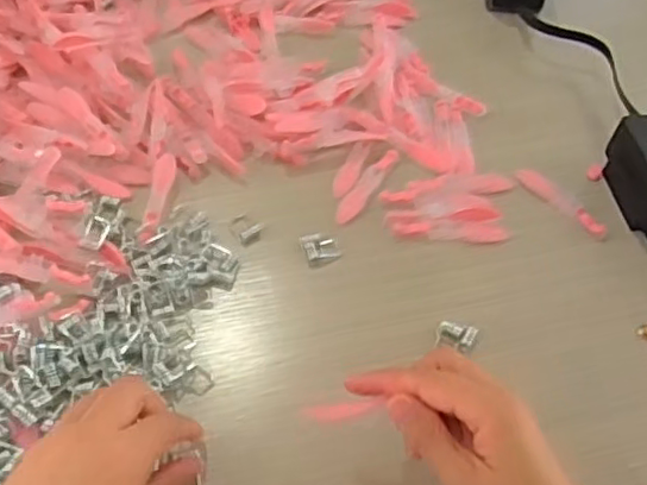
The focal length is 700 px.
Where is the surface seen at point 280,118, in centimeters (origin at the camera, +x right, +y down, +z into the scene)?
(-3.2, -9.1, 51.5)

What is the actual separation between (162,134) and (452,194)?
213mm

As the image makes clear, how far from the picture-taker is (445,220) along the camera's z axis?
1.558 feet

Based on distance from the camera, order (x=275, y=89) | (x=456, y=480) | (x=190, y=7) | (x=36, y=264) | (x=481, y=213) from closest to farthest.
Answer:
(x=456, y=480) < (x=36, y=264) < (x=481, y=213) < (x=275, y=89) < (x=190, y=7)

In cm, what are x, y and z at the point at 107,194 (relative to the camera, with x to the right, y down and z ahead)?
(-15.0, -3.4, 49.1)

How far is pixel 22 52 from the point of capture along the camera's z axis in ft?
1.794

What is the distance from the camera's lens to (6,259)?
0.434 m

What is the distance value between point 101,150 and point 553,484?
1.181 feet

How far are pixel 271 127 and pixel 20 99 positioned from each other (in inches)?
7.42

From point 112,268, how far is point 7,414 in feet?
0.355

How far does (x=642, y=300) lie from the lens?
1.478ft

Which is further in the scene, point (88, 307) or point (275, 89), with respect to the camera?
point (275, 89)

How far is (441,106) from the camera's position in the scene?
1.801ft

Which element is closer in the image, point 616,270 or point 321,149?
point 616,270

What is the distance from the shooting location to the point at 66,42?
1.799 ft

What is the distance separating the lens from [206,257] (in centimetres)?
45.6

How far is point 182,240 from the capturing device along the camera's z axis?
0.459 meters

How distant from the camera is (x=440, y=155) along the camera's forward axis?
0.519 meters

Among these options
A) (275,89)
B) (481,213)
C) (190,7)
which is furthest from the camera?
(190,7)

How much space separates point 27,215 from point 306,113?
0.208 m

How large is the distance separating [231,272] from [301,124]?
0.133 m

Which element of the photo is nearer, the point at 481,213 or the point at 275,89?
the point at 481,213

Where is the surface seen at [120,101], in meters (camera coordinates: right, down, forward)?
(-0.153, -0.107, 0.534)
